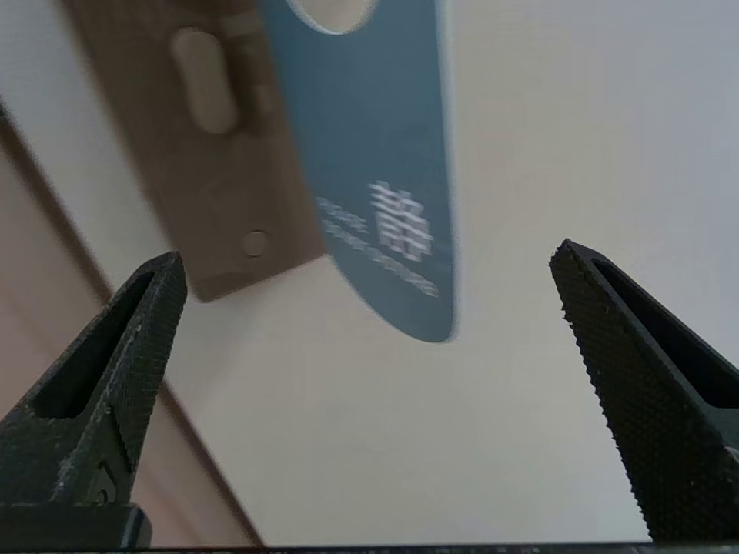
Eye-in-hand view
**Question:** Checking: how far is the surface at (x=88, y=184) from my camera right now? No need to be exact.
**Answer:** Around 8 in

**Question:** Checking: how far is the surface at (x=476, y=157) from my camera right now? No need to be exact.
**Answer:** Around 13 in

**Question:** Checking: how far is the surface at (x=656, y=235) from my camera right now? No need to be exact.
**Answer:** Around 18 in

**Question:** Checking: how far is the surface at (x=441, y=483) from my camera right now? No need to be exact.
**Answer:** Around 20 in

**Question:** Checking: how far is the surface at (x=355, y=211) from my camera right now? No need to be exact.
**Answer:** Around 8 in

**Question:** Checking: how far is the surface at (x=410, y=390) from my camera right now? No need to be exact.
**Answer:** Around 16 in

